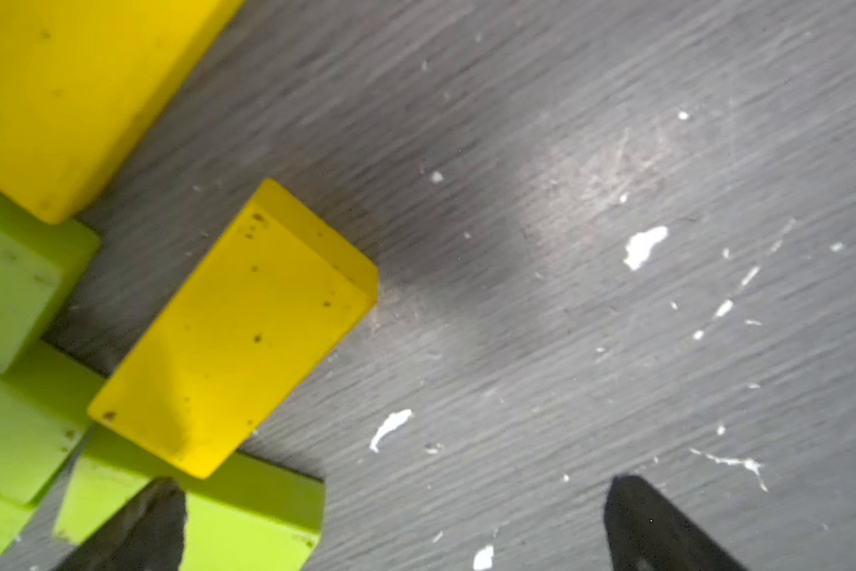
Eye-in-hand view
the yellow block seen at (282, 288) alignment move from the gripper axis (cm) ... 1.9 to the left; 4.0 up
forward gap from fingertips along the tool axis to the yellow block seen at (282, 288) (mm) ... 13
